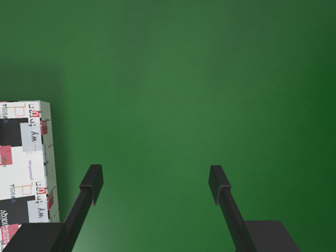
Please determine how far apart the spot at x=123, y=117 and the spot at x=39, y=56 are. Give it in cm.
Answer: About 8.0 centimetres, straight-line.
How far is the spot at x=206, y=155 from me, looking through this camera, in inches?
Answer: Somewhere near 7.9 inches.
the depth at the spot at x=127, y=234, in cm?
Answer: About 18.0 centimetres from the camera.
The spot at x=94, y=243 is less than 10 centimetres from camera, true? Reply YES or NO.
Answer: NO.
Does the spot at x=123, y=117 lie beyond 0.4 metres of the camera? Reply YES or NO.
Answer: NO.
